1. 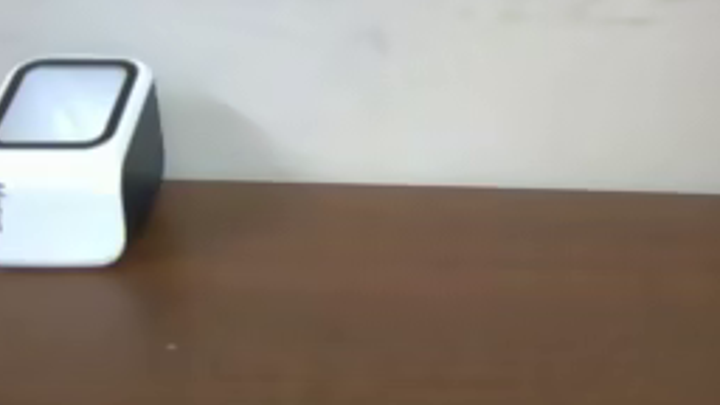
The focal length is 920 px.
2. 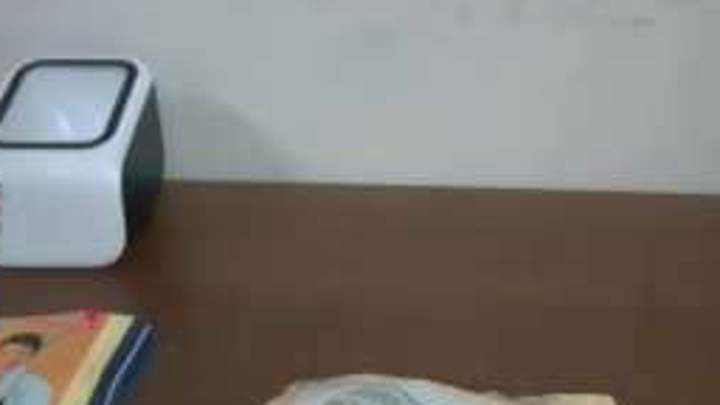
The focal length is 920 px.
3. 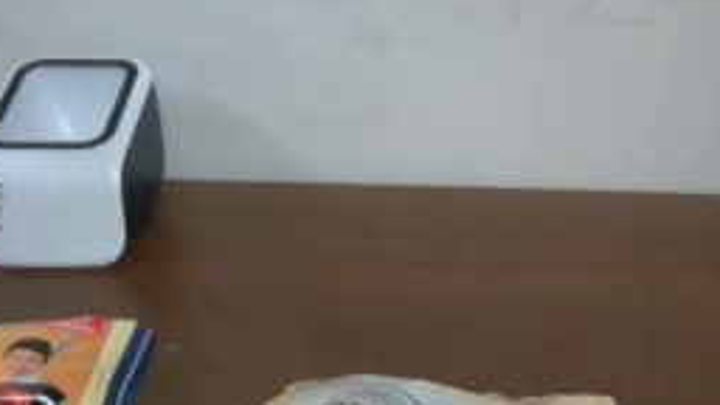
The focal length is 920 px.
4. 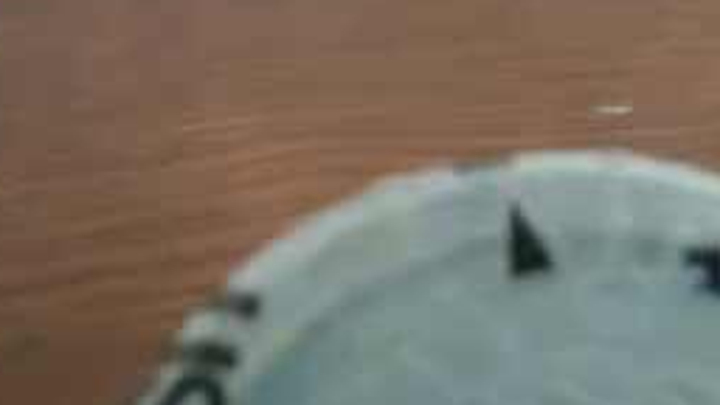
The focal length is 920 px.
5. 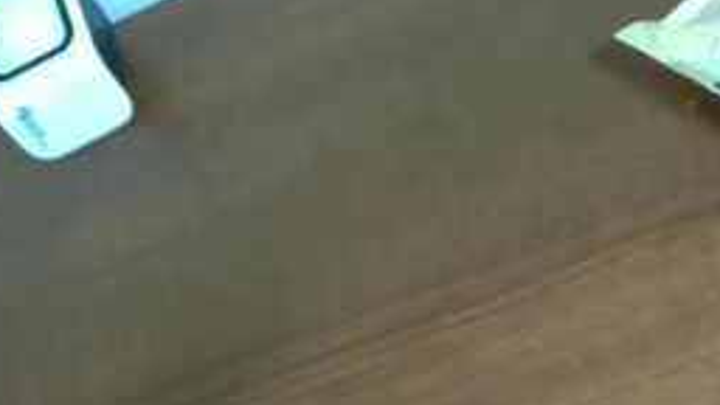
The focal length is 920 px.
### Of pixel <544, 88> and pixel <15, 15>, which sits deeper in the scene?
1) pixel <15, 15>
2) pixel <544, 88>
1) pixel <15, 15>

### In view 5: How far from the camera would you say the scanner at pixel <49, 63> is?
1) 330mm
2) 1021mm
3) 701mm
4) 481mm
3) 701mm

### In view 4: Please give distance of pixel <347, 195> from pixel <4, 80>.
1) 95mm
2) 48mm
1) 95mm

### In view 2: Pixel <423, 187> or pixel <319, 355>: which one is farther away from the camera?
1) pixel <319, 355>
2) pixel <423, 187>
2) pixel <423, 187>

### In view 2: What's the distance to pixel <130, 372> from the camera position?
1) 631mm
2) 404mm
2) 404mm

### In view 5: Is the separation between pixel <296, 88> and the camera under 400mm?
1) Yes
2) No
2) No

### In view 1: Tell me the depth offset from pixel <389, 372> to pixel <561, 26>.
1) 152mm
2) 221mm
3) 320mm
1) 152mm

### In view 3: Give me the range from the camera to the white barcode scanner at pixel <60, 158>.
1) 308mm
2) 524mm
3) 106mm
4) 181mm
2) 524mm

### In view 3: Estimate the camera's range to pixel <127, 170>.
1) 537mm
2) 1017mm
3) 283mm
1) 537mm

